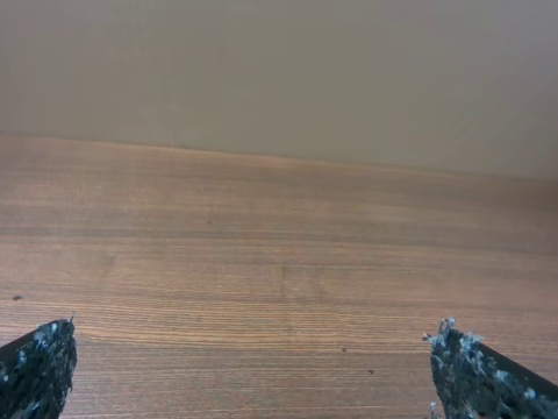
real distance the point at (530, 336) to the point at (88, 180): 20.2 inches.
true distance the point at (308, 373) to the point at (364, 191): 13.1 inches.
distance camera to the point at (529, 335): 14.0 inches.
